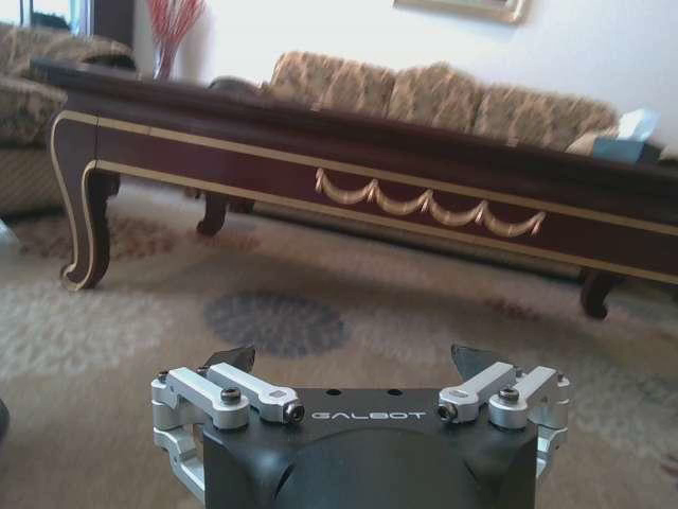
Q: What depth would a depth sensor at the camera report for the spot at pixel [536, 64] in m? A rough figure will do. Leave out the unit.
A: 2.6
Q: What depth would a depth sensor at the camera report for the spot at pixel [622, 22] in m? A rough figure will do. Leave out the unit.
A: 2.5
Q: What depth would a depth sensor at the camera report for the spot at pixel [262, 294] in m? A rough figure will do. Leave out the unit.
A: 1.2
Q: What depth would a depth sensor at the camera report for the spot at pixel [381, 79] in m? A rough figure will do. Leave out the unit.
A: 2.5
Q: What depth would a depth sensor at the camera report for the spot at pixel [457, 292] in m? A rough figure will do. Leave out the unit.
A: 1.5
